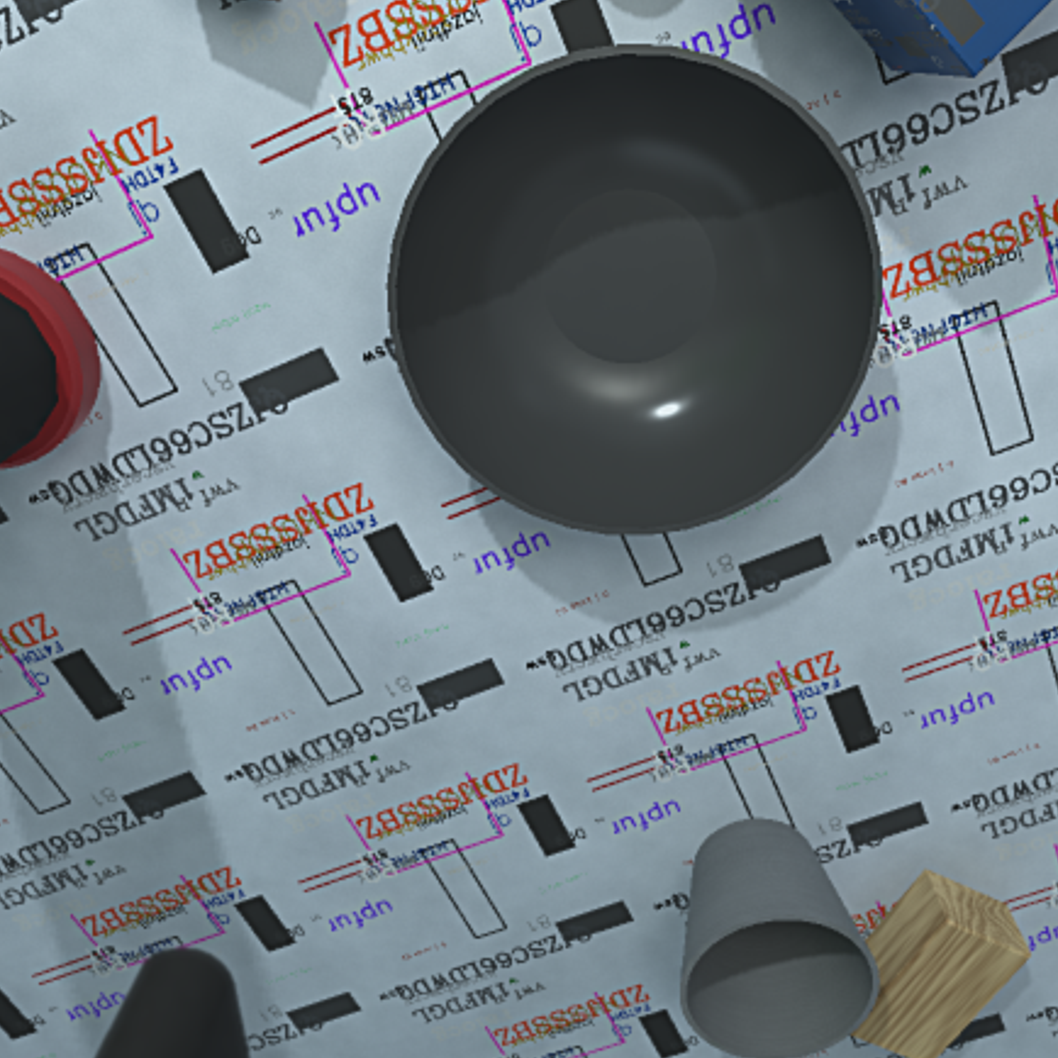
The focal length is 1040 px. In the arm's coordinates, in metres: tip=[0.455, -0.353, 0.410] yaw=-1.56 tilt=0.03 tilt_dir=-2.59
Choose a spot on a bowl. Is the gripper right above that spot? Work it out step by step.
Bowl: at (635, 288)
Going straight down, the gripper lands at: (617, 261)
Offset right in the image ≈ 0.006 m
Offset up in the image ≈ -0.011 m
Image right, in the arm's axes = (cos(yaw), sin(yaw)) = (cos(-1.56), sin(-1.56)) = (0.011, -1.000)
Image up, in the arm's axes = (-sin(yaw), cos(yaw)) = (1.000, 0.011)
Move = offset right × image right + offset up × image up = 0.006 × (0.011, -1.000) + (-0.011) × (1.000, 0.011) = (-0.011, -0.006) m
Target = tip + move = (0.455, -0.353) + (-0.011, -0.006) = (0.444, -0.359) m
Distance to move = √((-0.011)² + (-0.006)²) = 0.013 m
Lined up (within 0.02 m)? 0.013 < 0.02, so yes
